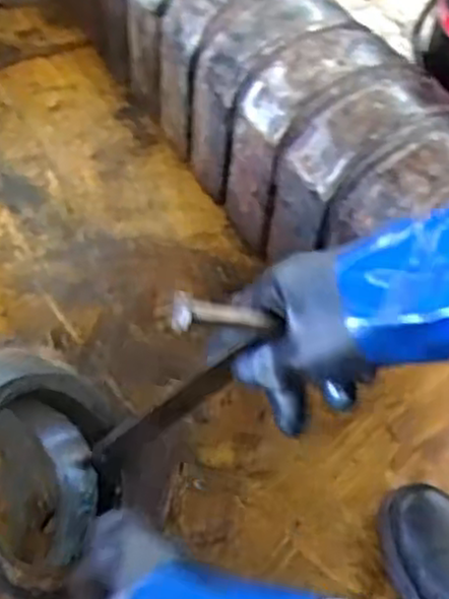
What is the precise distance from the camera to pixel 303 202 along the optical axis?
84.6 centimetres

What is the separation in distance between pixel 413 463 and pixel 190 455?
0.234 meters

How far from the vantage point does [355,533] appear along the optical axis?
74.5 centimetres

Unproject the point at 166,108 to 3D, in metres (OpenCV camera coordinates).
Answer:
(-0.081, -0.266, 1.075)

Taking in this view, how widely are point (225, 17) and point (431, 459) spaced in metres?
0.584

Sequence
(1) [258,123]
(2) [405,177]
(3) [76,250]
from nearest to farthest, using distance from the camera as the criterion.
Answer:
1. (2) [405,177]
2. (1) [258,123]
3. (3) [76,250]

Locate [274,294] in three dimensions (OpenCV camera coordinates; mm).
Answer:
(28, -2, 426)

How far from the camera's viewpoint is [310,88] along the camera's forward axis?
84.9 cm

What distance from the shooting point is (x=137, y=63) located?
116.1cm

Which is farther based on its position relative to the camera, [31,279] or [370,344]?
[31,279]

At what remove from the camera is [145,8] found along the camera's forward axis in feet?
3.476

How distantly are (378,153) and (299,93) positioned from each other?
0.132 meters

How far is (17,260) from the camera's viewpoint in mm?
957

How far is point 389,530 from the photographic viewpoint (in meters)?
0.718

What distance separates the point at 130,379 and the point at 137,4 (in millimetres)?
546

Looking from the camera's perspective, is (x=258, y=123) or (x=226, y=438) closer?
(x=226, y=438)

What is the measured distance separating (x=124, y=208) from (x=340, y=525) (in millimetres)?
513

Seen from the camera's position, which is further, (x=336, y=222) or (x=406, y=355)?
(x=336, y=222)

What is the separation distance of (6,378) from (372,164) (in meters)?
0.422

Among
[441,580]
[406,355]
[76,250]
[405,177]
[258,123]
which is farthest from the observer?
[76,250]

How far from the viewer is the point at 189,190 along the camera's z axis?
1062 millimetres

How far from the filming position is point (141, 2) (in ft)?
3.487

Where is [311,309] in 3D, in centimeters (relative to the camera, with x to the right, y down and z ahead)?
(4.7, 0.5, 41.8)
